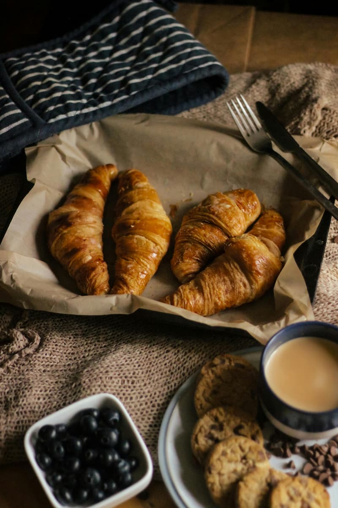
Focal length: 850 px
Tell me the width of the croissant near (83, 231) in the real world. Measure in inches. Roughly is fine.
2
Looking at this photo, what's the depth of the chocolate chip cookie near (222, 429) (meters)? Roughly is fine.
0.72
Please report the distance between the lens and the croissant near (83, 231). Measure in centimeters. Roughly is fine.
89
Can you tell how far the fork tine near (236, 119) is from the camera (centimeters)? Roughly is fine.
96
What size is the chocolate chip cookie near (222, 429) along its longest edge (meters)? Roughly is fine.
0.06
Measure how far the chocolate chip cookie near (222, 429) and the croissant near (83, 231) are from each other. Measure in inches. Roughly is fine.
11
